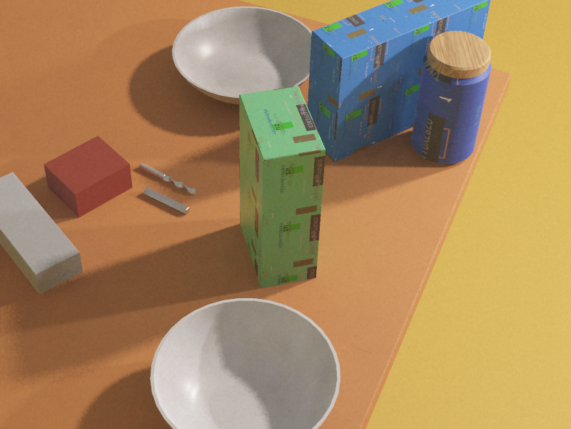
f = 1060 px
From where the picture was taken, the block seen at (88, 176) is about 115.2 centimeters away.
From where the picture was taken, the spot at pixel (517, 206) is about 219.5 centimeters away.
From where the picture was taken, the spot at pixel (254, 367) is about 102.3 centimeters away.
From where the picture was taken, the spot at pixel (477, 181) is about 224.3 centimeters away.
